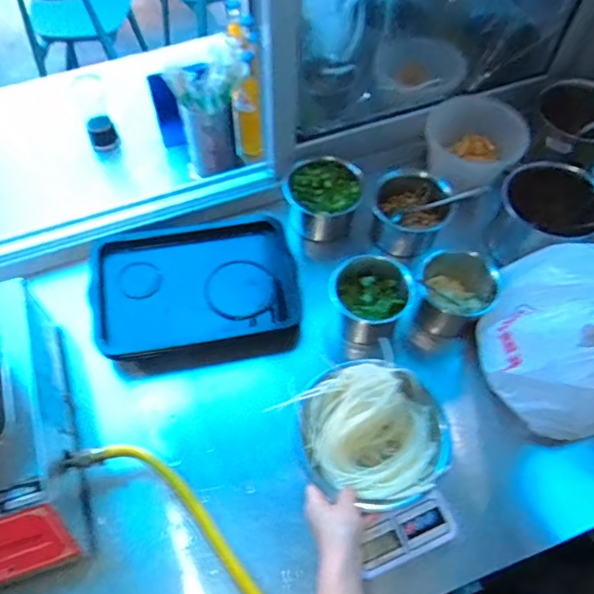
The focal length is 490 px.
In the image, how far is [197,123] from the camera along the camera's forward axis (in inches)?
36.70

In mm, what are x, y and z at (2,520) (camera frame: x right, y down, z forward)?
(-325, 246, 498)

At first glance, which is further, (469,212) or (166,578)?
(469,212)

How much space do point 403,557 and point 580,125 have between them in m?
0.830

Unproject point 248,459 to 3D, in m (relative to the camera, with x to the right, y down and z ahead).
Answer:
(-0.068, 0.228, 0.654)

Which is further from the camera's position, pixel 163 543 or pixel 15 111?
pixel 15 111

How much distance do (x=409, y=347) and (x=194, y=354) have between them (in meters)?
0.327

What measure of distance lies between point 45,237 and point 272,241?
0.396m

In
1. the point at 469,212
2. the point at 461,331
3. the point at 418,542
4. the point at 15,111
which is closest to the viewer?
the point at 418,542

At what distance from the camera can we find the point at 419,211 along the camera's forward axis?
84.6 centimetres

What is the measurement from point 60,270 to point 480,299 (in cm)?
70.0

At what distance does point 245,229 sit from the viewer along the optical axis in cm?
83.8

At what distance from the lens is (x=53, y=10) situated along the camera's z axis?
188.8cm

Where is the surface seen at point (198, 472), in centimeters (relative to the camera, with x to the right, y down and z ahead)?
(-13.6, 24.2, 64.0)

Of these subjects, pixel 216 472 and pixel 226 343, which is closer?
pixel 216 472

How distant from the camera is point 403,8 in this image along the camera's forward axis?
1120mm

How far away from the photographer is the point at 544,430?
0.659 meters

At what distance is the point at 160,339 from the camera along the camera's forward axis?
715 mm

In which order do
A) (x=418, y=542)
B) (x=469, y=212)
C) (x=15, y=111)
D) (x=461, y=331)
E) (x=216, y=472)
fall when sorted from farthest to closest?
(x=15, y=111) → (x=469, y=212) → (x=461, y=331) → (x=216, y=472) → (x=418, y=542)

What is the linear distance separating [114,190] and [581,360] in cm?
97.6

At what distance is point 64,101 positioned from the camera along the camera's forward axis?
1.095 m

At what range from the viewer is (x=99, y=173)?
1.103 m

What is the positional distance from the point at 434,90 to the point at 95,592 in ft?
2.990
